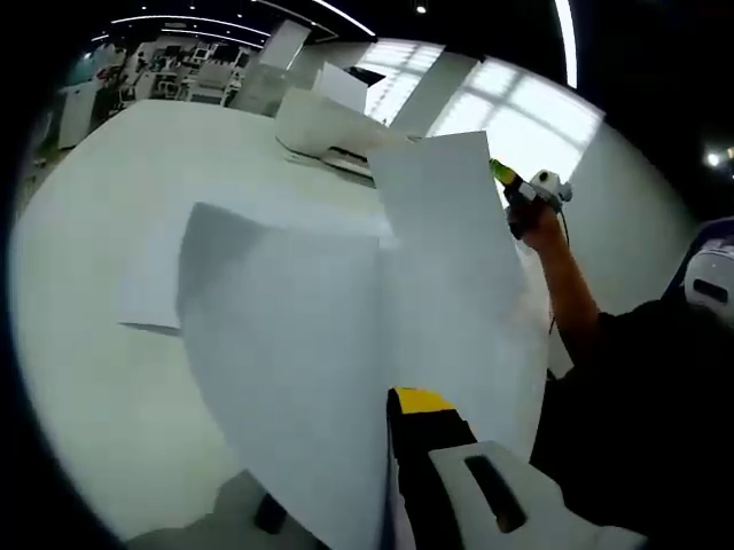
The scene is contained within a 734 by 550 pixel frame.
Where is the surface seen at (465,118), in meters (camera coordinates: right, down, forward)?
(1.010, -1.926, 2.395)

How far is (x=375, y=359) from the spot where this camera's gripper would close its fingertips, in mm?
45

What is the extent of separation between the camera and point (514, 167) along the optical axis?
2.168m

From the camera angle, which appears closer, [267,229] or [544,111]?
[267,229]

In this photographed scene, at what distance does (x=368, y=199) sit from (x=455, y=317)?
28.9 cm

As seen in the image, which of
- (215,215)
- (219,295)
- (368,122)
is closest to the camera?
(219,295)

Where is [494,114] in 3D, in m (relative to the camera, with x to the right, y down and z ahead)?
(1.326, -1.910, 2.167)

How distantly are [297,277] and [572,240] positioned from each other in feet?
8.649

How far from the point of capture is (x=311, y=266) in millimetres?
210

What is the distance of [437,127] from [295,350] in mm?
3223

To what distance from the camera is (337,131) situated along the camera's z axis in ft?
1.506

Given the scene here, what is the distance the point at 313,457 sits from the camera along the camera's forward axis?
92 millimetres

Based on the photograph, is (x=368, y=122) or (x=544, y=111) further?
(x=544, y=111)

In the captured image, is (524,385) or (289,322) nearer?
(289,322)

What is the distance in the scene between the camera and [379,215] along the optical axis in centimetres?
41.3

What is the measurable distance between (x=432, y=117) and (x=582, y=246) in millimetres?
2373

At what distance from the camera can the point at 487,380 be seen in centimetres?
21.2

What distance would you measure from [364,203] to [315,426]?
0.385 meters

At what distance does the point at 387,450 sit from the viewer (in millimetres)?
113

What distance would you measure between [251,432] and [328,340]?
84 millimetres

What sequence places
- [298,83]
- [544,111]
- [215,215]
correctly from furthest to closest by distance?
[544,111] > [298,83] > [215,215]

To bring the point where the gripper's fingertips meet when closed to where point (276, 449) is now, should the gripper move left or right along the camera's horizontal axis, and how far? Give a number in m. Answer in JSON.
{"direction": "left", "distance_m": 0.048}

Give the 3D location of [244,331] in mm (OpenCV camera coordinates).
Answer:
(-83, 34, 126)

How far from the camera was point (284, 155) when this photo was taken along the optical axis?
42.5cm

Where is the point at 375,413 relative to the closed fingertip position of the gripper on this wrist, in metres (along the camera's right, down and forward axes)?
(-0.002, 0.035, 0.008)

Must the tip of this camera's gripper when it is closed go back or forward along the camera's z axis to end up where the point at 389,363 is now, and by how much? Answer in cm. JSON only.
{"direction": "forward", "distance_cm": 4.6}

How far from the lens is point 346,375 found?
14.4cm
